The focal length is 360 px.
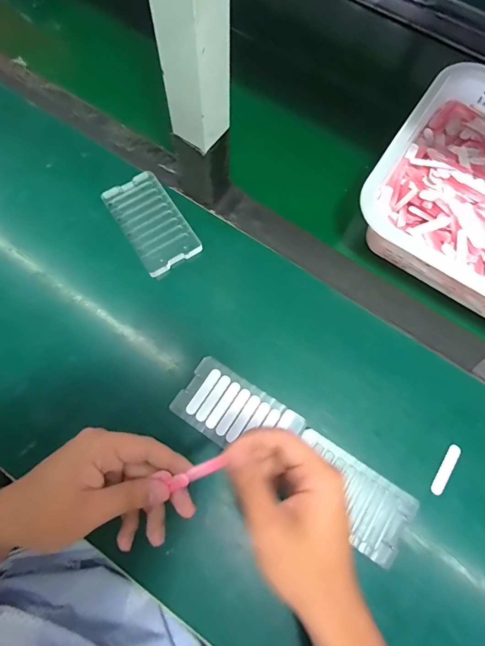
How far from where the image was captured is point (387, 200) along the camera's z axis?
0.391 m

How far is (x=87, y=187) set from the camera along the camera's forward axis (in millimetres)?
454

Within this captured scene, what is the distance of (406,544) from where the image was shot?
0.341 m

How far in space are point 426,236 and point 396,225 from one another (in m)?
0.031

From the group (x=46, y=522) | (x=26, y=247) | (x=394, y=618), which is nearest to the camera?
(x=46, y=522)

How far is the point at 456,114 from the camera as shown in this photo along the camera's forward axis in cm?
43.0

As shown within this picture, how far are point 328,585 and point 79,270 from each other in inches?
15.17

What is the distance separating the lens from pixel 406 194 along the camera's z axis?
39.1 cm

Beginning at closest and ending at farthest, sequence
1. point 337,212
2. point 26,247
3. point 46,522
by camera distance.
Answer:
point 46,522 < point 26,247 < point 337,212

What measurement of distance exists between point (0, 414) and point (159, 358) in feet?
0.542

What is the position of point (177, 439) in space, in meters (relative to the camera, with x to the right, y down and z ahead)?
(-0.063, 0.114, 0.353)

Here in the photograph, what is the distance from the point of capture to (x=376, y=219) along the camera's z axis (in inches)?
14.55

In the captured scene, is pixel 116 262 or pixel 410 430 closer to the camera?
pixel 410 430

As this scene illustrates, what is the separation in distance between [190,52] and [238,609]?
46.6cm

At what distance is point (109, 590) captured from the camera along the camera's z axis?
1.183ft

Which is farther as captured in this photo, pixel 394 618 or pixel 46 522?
pixel 394 618

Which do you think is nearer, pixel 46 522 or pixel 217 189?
pixel 46 522

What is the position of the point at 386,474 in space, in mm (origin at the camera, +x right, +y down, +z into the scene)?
(141, 149, 354)

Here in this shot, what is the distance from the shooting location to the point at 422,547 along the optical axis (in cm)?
33.8

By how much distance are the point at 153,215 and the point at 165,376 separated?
18.9 cm

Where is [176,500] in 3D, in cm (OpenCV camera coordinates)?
(-5.1, 13.8, 28.0)

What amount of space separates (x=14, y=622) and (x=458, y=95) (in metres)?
0.708

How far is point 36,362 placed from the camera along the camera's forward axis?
1.244 feet
